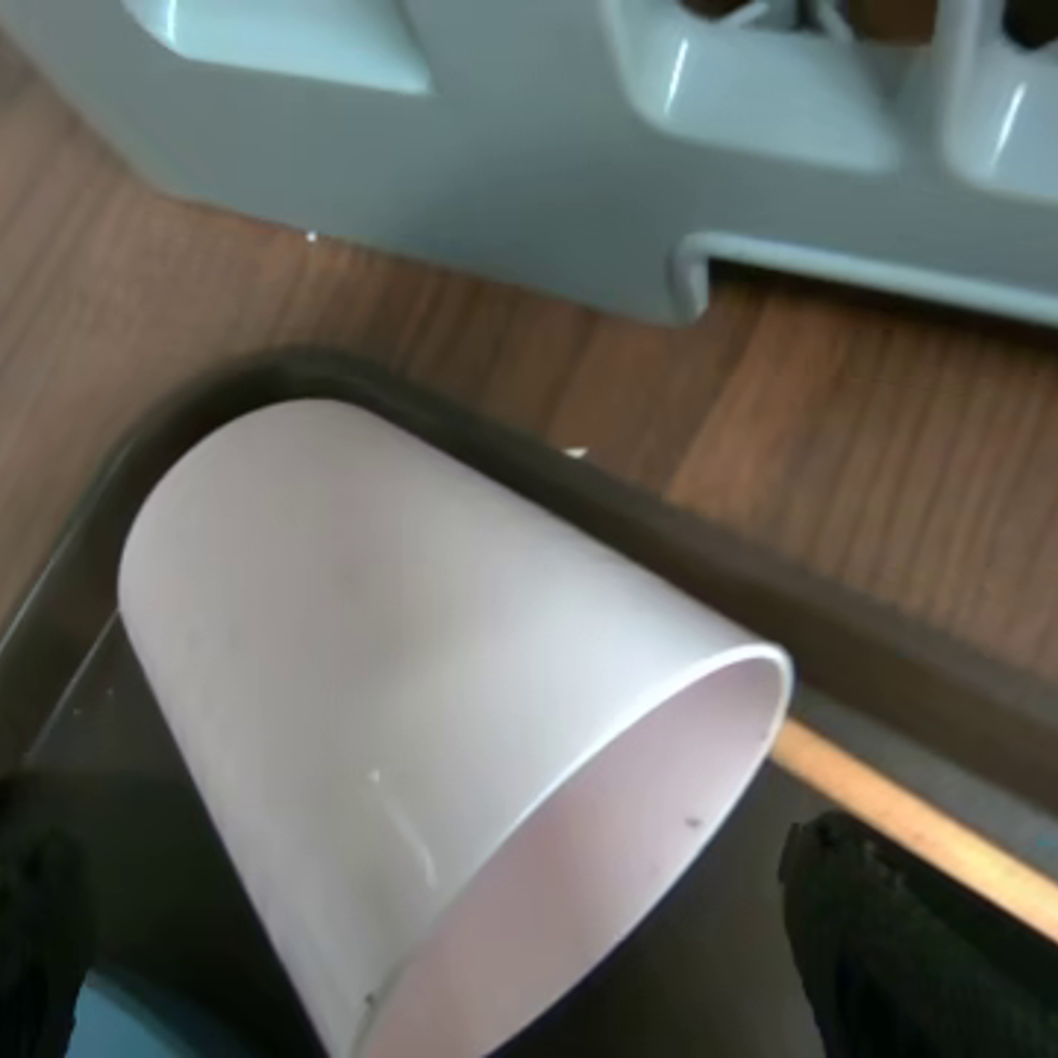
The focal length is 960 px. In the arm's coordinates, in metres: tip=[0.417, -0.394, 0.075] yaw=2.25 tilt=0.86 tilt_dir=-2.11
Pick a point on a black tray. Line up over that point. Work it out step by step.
Black tray: pixel (51, 750)
Spot straight below the gripper: (423, 868)
Error right in the image ≈ -0.120 m
Error up in the image ≈ 0.023 m
Image right, in the arm's axes = (cos(yaw), sin(yaw)) = (cos(2.25), sin(2.25)) = (-0.628, 0.778)
Image up, in the arm's axes = (-sin(yaw), cos(yaw)) = (-0.778, -0.628)
Move = error right × image right + error up × image up = -0.120 × (-0.628, 0.778) + 0.023 × (-0.778, -0.628) = (0.057, -0.108) m
Target = tip + move = (0.417, -0.394) + (0.057, -0.108) = (0.474, -0.502) m
Distance to move = √(0.057² + (-0.108)²) = 0.122 m
Lined up already (within 0.02 m)? 0.122 ≥ 0.02, so no
